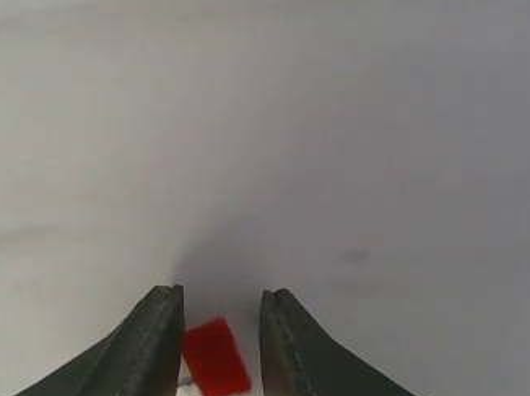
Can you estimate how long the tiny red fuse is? 0.017 m
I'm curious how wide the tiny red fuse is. 0.011 m
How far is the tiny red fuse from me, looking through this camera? 0.146 m
